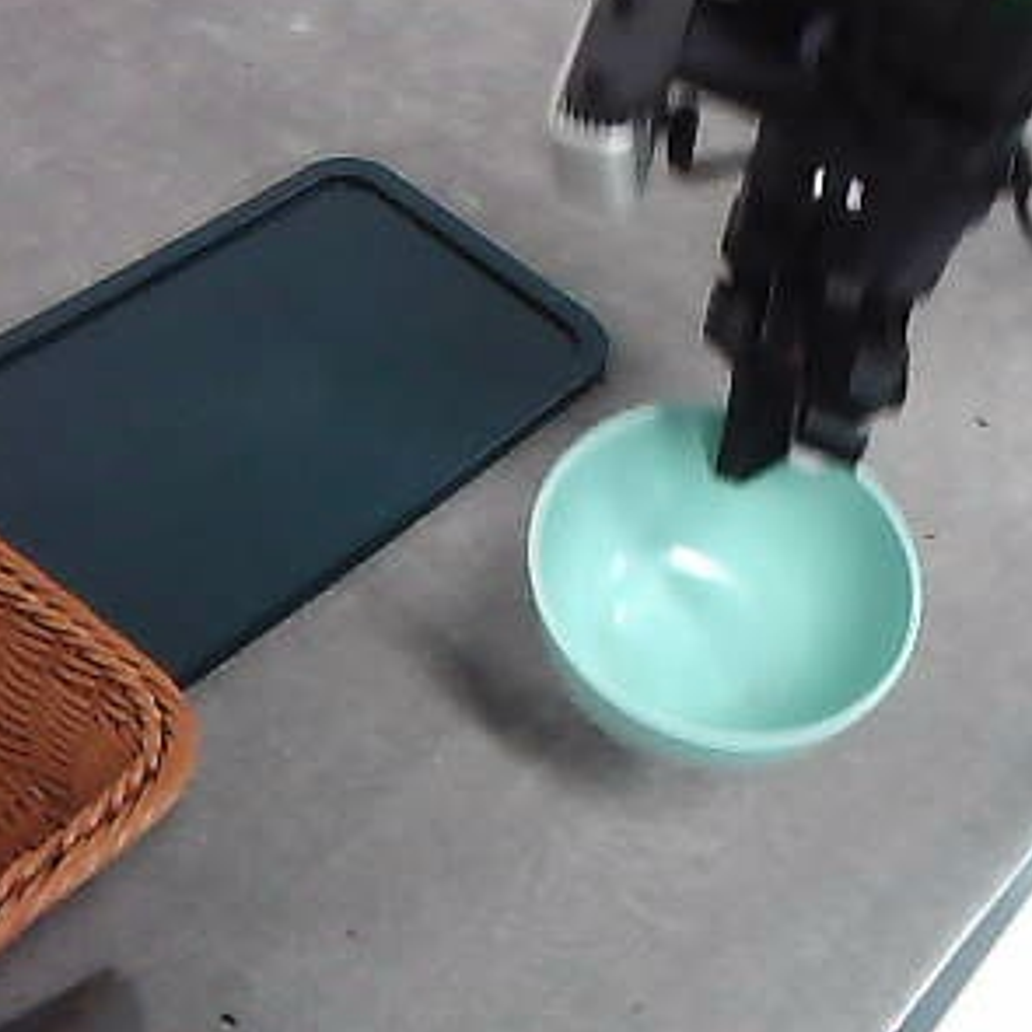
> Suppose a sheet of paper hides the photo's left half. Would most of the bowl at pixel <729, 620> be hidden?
no
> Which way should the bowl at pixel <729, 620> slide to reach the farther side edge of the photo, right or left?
left
